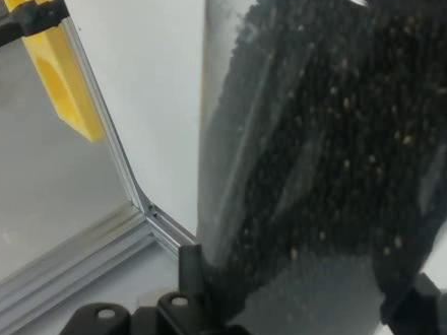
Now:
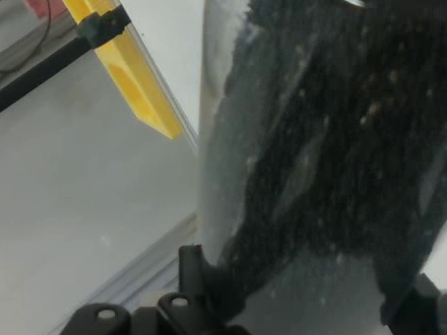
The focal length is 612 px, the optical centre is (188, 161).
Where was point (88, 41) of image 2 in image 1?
[22, 27]
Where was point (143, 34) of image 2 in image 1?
[80, 29]
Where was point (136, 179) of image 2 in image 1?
[48, 179]
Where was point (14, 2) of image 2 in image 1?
out of view
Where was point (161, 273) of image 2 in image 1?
[62, 276]
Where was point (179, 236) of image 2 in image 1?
[86, 240]
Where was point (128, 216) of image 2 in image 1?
[34, 216]
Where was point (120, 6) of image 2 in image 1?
out of view
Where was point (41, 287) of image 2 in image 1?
out of view
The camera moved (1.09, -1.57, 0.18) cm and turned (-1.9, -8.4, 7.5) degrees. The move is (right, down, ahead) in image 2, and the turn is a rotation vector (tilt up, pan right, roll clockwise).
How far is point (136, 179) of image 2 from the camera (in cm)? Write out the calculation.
Same point in image 1: (48, 179)
Lens distortion: small
Corrected for the turn = (48, 179) rotated by (1.9, 8.4, -7.5) degrees = (142, 170)
Disparity in y = 170 − 179 = -9 px, too small to triangulate
Depth ≈ 120.8 cm
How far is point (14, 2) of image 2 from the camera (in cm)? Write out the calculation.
Same point in image 1: out of view, so can't triangulate
Depth ≈ 237.6 cm
